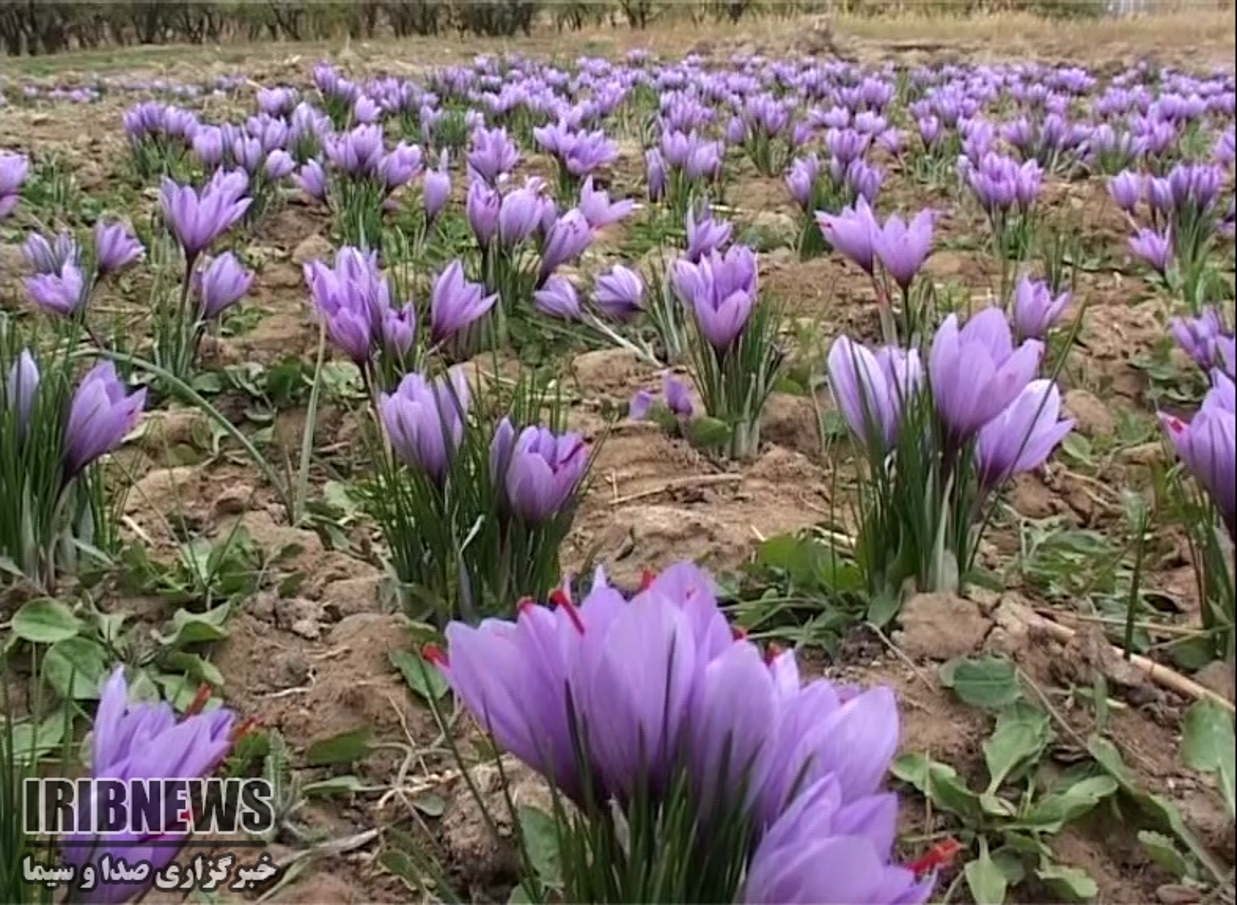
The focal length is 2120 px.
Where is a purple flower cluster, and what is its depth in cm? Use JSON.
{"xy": [695, 728], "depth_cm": 50.5}
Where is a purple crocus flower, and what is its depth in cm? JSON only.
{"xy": [978, 371], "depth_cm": 71.8}
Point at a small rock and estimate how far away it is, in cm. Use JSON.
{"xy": [942, 627], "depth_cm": 75.8}
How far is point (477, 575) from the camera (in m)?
0.782
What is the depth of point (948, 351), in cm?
72.5
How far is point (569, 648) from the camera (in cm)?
51.4
